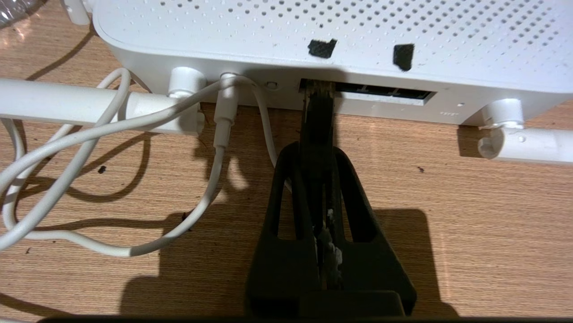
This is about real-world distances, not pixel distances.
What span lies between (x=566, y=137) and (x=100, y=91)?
0.585 ft

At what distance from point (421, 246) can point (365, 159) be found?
4.5cm

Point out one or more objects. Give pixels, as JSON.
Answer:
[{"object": "black ethernet cable", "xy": [317, 111]}]

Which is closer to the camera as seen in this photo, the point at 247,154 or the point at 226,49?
the point at 226,49

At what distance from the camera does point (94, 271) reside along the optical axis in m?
0.112

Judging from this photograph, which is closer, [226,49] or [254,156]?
[226,49]

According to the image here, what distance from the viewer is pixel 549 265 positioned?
0.127 meters

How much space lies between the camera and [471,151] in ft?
0.451

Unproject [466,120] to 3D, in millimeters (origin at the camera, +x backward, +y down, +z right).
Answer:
(-134, -21, 84)

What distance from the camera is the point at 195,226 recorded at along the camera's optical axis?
11.9 cm

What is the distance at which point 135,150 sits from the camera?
128 mm

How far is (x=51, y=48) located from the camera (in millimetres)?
139

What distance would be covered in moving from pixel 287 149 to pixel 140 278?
76mm

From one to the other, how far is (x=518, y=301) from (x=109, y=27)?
19.4 cm

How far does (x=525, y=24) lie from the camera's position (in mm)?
113

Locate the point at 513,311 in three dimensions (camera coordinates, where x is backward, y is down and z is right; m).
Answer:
(-0.119, 0.060, 0.095)

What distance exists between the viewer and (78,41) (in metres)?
0.141
